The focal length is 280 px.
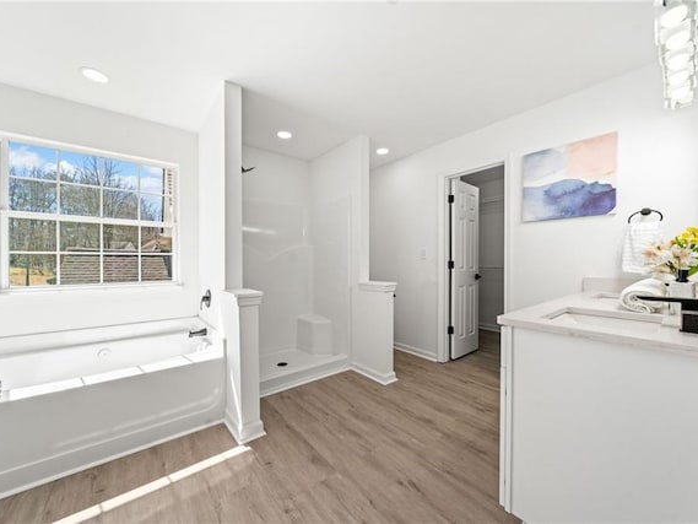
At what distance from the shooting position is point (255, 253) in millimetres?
3293

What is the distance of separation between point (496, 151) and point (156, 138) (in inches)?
128

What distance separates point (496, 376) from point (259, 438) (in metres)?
2.23

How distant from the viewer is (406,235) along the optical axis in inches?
140

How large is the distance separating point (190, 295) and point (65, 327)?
0.94 metres

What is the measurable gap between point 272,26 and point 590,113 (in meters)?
2.33

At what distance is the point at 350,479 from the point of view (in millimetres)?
1507

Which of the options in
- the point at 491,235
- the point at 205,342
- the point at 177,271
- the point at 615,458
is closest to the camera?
the point at 615,458

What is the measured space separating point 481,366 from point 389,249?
5.63ft

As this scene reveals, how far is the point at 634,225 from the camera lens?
6.29ft

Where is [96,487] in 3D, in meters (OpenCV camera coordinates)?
(-1.30, 1.17, 1.45)

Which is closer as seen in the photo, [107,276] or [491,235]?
[107,276]

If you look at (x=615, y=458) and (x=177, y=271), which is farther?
(x=177, y=271)

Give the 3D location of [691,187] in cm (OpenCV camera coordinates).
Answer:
(212, -46, 177)

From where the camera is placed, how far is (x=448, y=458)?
165cm

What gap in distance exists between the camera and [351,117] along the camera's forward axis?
2.56 m

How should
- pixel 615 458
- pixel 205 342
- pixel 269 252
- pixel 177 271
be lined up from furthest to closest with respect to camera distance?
1. pixel 269 252
2. pixel 177 271
3. pixel 205 342
4. pixel 615 458

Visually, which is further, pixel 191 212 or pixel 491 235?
pixel 491 235

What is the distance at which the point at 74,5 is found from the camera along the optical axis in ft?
4.67

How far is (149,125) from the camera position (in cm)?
268

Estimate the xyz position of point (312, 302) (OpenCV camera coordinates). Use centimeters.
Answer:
(-48, 53, 369)

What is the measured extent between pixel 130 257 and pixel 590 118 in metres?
4.06

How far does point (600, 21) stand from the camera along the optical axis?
61.7 inches
